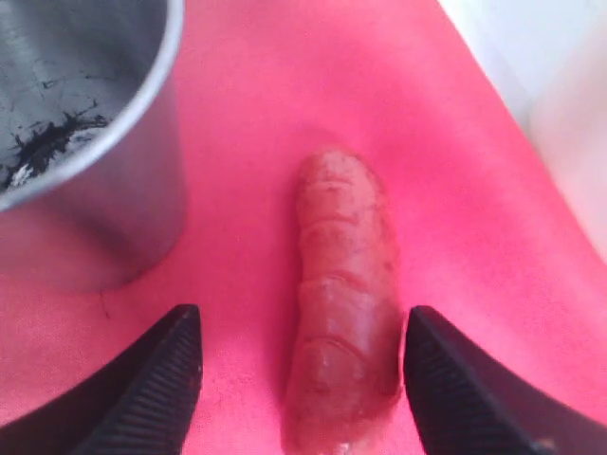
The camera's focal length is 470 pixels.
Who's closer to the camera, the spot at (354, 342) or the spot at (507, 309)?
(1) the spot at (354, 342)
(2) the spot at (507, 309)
1
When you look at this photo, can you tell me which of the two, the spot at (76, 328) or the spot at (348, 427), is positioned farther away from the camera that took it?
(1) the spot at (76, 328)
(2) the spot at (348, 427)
1
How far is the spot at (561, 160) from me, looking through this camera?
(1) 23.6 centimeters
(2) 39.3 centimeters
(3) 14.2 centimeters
3
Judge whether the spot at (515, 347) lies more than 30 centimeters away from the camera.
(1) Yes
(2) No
2
